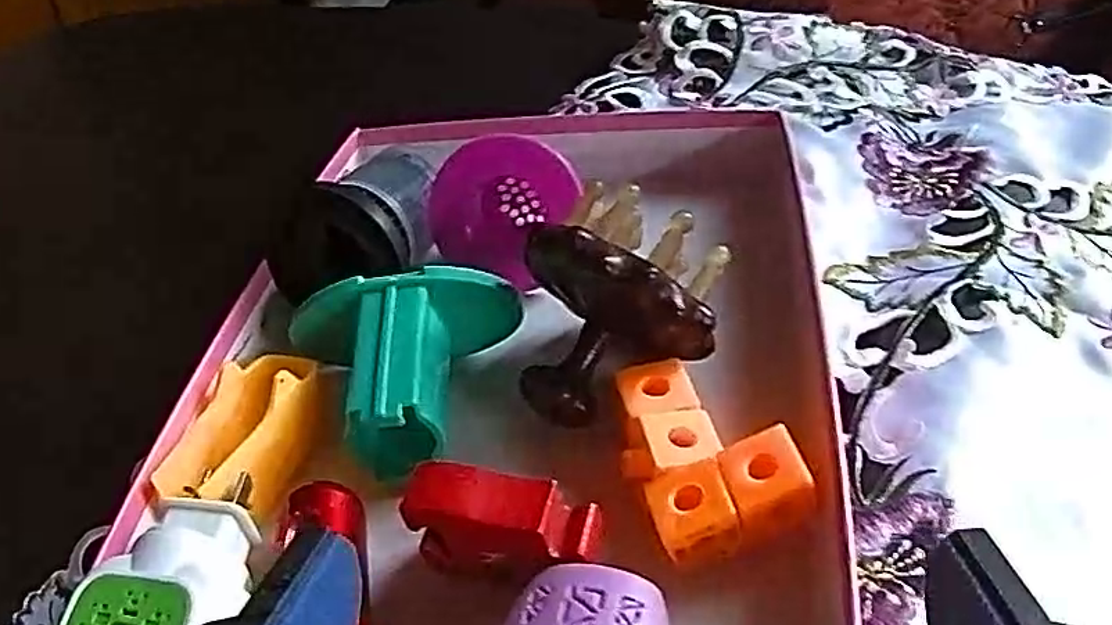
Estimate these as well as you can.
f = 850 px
If objects in the photo were listed from top to bottom, which of the red clip or the white-and-green plug would come later?
The white-and-green plug.
If the red clip were knocked directly away from the white-and-green plug, would it slide toward the right or left edge of the picture?
Right.
If the picture were reflected across its vertical centre line, is the white-and-green plug then to the left or right of the red clip?
Right.
